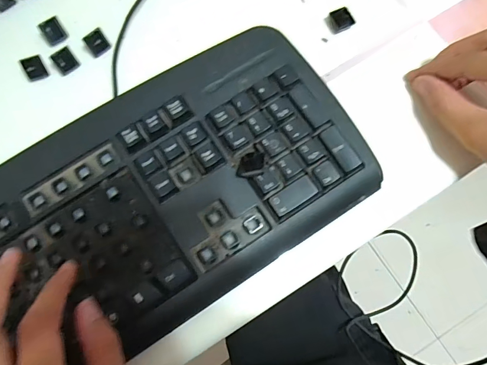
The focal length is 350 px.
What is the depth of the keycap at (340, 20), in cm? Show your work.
Endpoints: (328, 26), (351, 14)
True span ≈ 2.1 cm
Span in pixels = √((351 - 328)² + (26 - 14)²) = 26 px
Distance from the camera = focal length · true span / span in pixels = 350 · 2.1 / 26 = 28.3 cm
